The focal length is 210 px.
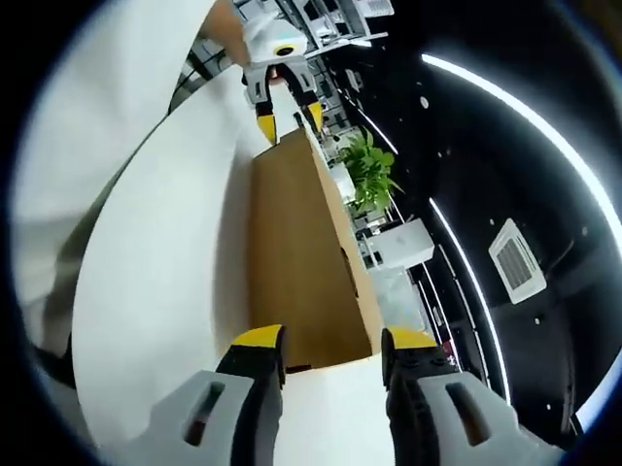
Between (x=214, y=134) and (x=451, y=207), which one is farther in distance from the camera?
(x=451, y=207)

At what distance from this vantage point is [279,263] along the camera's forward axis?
174 mm

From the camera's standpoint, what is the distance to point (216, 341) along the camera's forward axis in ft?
0.373

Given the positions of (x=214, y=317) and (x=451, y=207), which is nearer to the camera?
(x=214, y=317)

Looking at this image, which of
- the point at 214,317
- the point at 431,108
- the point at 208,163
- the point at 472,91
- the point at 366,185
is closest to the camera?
the point at 214,317

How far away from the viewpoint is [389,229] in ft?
17.447

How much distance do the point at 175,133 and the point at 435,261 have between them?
6252mm

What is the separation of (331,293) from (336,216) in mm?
82

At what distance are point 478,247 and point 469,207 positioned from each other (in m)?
0.734

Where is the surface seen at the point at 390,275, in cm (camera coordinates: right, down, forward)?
(40.1, 24.9, 124.7)

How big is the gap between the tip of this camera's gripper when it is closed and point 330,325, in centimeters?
1.0

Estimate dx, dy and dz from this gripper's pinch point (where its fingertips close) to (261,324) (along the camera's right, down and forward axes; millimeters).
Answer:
(-66, 18, 25)

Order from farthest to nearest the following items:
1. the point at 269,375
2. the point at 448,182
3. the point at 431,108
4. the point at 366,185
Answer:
the point at 448,182
the point at 431,108
the point at 366,185
the point at 269,375

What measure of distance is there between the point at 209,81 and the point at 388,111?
497.4cm

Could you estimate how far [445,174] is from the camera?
314.5 cm

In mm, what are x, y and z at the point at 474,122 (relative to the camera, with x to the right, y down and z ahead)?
(1874, -1445, 1791)

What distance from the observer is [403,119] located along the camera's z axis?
3615 millimetres

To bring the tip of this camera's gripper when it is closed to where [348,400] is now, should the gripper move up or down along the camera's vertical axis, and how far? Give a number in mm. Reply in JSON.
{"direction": "down", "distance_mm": 212}

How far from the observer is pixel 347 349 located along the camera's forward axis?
116 millimetres

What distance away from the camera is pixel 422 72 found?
2.131 metres

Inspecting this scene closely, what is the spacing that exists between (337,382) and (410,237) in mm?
5400

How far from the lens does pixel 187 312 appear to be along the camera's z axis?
4.03 inches

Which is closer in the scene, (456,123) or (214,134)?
(214,134)

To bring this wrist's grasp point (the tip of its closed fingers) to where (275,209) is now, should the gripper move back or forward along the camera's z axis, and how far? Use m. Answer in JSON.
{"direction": "forward", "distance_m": 0.083}

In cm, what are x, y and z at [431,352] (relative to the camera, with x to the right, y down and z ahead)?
(4.5, 5.1, 7.0)

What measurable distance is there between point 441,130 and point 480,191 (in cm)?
116.4

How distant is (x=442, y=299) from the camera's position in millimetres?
4958
